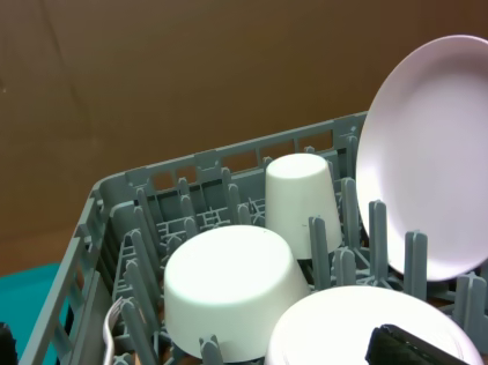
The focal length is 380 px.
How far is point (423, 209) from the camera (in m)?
0.309
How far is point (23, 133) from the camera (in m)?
0.583
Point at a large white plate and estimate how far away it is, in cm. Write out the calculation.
Pixel: (453, 151)
Endpoints: (429, 242), (487, 41)
Apparent size = √((487 − 429)² + (242 − 41)²) = 209 px
Physical size ≈ 14.7 cm
Distance = focal length × physical size / apparent size = 380 × 14.7 / 209 = 26.7 cm
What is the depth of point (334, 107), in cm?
58.1
